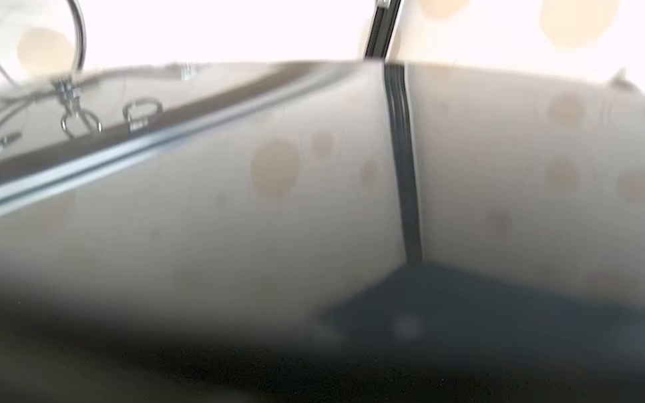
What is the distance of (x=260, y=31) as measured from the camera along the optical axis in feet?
2.280

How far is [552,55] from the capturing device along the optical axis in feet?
2.219

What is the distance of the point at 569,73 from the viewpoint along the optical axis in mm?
662

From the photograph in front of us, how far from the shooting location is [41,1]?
49.7 centimetres

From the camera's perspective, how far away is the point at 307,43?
0.764m

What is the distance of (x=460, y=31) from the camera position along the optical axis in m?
0.772

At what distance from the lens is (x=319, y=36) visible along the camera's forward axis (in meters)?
0.778

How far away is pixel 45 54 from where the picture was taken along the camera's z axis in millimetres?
515
